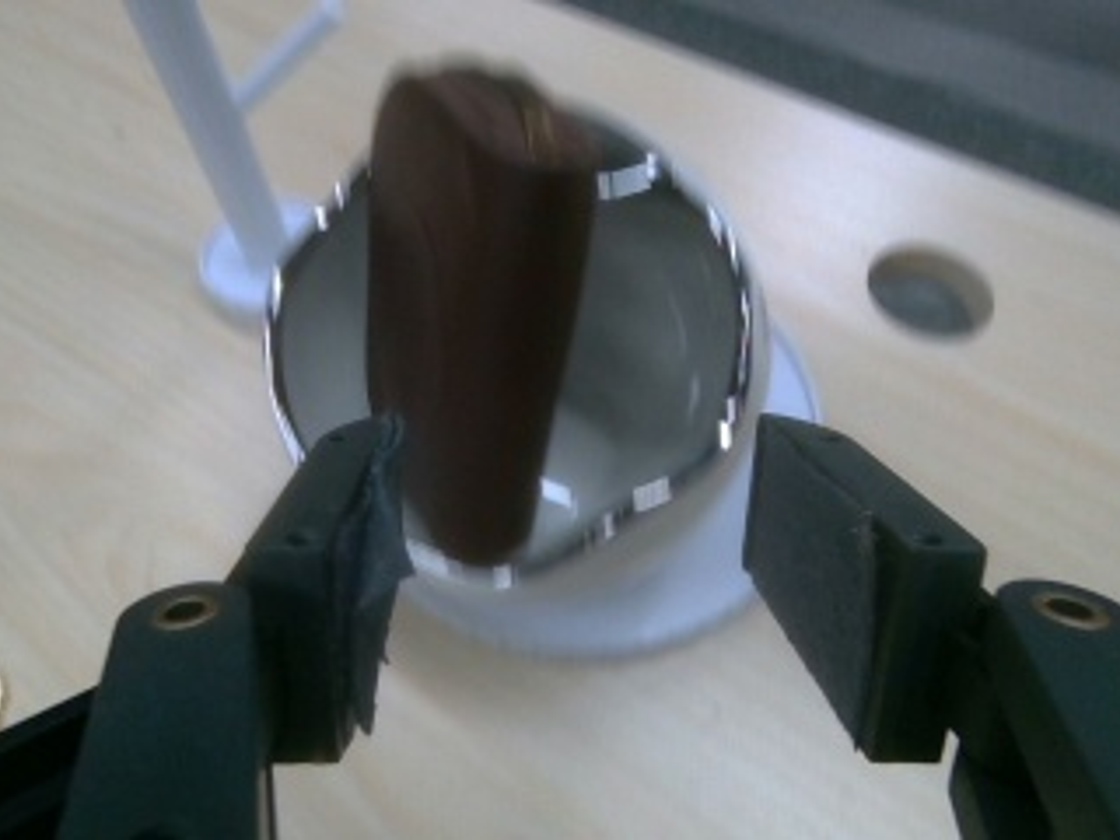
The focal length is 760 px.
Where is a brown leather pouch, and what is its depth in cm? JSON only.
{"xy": [484, 155], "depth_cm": 13.7}
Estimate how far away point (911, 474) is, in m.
0.270
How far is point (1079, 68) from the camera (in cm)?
141.2
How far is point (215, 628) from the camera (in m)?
0.064
